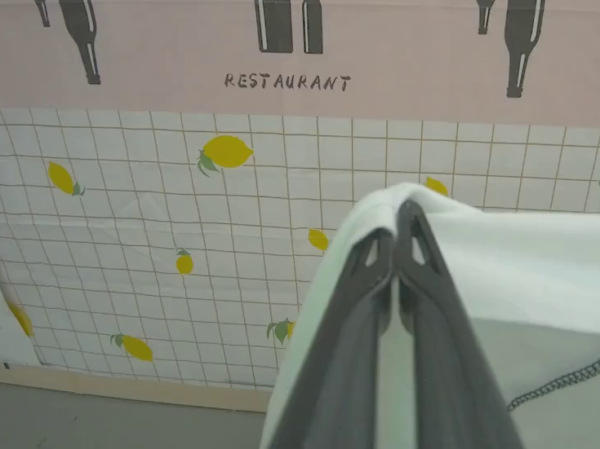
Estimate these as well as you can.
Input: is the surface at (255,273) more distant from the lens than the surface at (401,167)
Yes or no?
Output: Yes
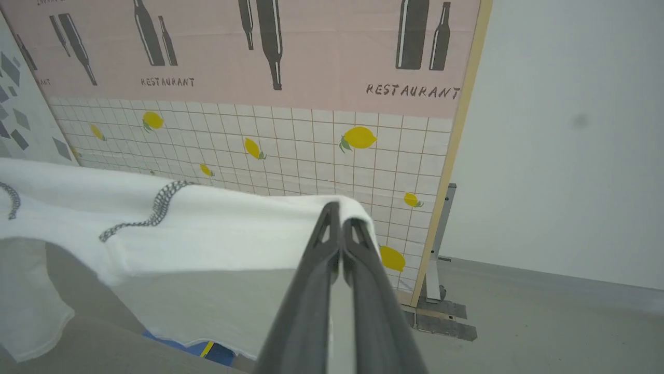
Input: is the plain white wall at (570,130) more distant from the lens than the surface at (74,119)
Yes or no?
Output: No
